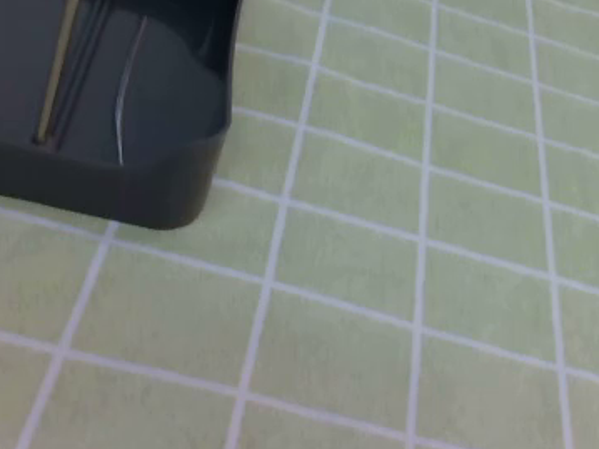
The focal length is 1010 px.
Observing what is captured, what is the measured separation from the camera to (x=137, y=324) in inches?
12.35

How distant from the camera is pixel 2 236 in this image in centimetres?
32.4

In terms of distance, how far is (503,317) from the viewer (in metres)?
0.359

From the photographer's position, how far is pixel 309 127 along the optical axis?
1.332ft

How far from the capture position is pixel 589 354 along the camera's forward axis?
358 mm

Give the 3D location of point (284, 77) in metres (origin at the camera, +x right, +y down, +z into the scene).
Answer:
(-0.006, -0.062, 0.427)

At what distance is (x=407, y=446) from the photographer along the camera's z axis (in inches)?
12.14

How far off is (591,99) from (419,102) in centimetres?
10.1

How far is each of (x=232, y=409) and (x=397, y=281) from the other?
8.5 cm

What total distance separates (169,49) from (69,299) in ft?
0.463

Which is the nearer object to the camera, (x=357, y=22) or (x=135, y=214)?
(x=135, y=214)

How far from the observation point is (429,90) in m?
0.452

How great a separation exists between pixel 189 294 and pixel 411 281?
0.266 feet

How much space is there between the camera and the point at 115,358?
0.994 feet

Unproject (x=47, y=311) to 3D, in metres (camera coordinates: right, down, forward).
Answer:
(-0.074, 0.025, 0.308)

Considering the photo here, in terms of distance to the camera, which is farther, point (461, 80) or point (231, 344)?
point (461, 80)

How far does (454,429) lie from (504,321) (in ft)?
0.182

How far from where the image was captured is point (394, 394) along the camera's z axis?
12.63 inches

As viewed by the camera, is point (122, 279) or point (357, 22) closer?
point (122, 279)

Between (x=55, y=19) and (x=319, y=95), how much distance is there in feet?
0.357

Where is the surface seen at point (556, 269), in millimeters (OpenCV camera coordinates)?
(99, 18, 386)
